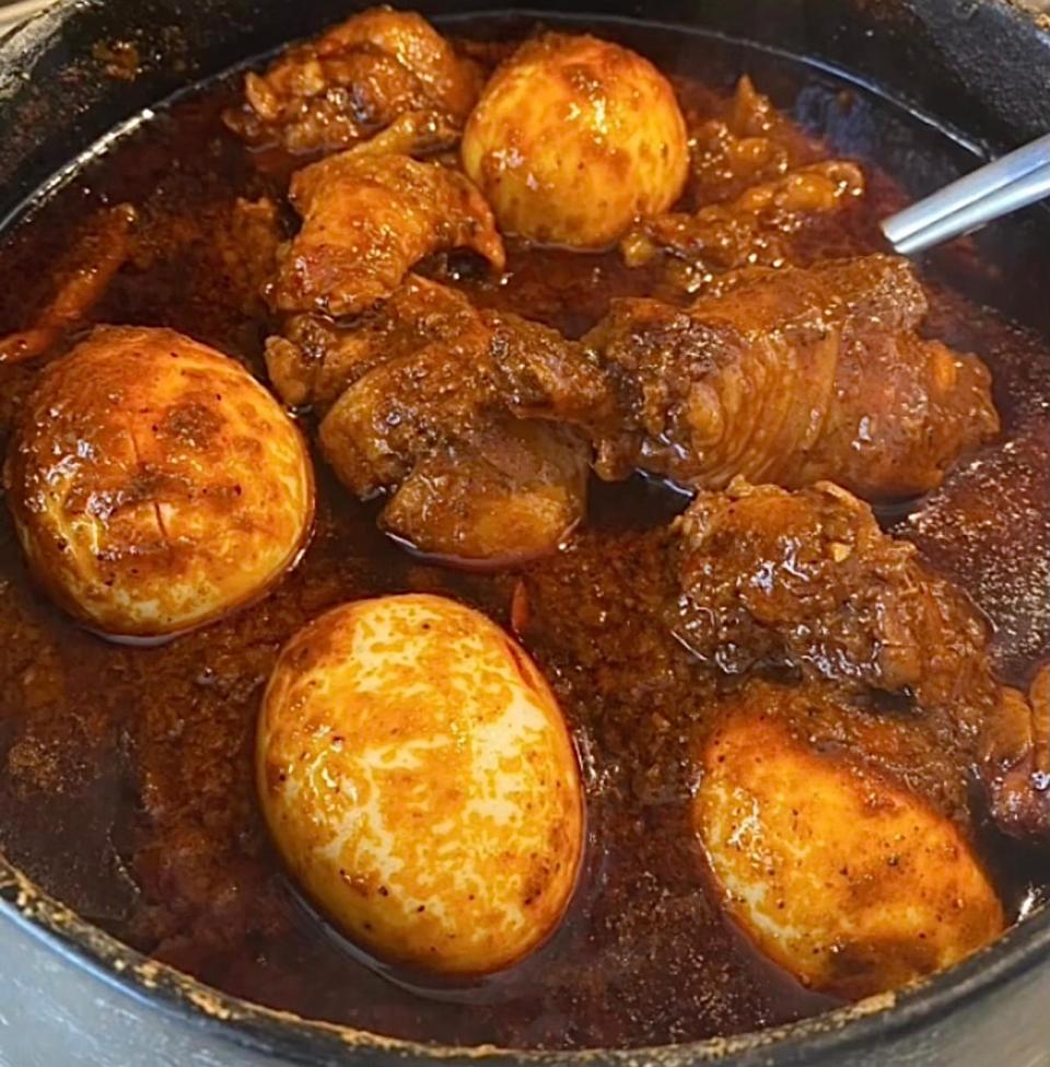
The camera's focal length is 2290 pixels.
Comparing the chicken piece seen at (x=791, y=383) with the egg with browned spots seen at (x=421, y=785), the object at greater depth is the chicken piece.
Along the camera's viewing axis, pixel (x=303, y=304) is 39.5 centimetres out.
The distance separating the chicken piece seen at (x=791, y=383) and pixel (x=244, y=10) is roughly 15.1 centimetres.
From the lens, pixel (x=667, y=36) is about 48.6 centimetres away.
